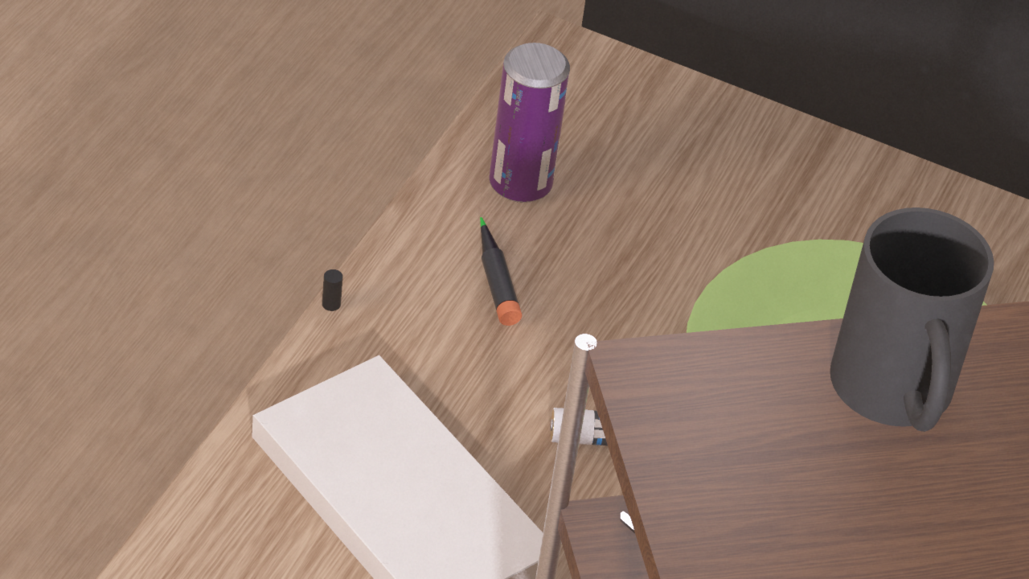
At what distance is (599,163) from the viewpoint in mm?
2242

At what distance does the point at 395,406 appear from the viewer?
2.00 meters

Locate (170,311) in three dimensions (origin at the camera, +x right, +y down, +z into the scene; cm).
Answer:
(-37.5, 2.4, 292.1)

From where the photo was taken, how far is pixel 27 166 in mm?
3057

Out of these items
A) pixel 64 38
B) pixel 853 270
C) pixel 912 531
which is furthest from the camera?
pixel 64 38

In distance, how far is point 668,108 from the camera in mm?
2299

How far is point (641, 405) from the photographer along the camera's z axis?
1.46 meters

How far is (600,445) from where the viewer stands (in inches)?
79.33

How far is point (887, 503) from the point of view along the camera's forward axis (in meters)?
1.43

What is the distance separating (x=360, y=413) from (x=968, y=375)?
609 millimetres

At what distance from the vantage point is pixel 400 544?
6.249 feet

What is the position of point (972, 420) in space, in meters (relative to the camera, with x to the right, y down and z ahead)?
(0.253, 0.072, 1.481)

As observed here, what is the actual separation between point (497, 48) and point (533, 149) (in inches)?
45.01

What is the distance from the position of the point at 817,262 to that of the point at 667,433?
73.2 cm

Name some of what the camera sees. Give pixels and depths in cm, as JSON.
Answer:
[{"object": "marker", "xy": [499, 279], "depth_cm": 211.0}, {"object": "box", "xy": [396, 481], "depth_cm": 194.5}]

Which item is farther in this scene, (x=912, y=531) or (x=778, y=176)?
(x=778, y=176)

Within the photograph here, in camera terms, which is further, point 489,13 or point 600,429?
point 489,13

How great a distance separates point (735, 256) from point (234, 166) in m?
1.05
